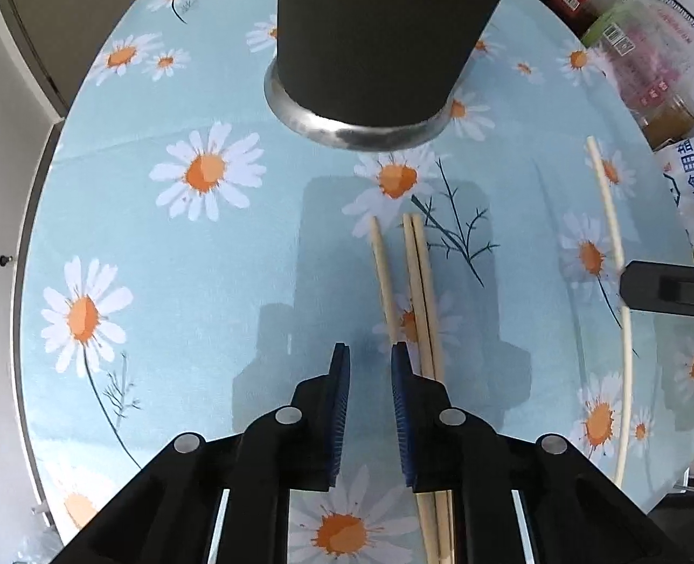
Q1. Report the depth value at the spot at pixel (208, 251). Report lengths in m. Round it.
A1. The spot at pixel (208, 251) sits about 0.14 meters away.

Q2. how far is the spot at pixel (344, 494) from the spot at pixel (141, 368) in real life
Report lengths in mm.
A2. The distance is about 104 millimeters.

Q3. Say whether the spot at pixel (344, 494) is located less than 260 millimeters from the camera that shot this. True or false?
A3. True.

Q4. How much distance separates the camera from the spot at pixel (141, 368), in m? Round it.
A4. It's 0.13 meters away.

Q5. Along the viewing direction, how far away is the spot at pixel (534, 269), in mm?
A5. I'd say 161 millimeters.

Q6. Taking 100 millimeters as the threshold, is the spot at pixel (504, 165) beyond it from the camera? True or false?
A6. True.

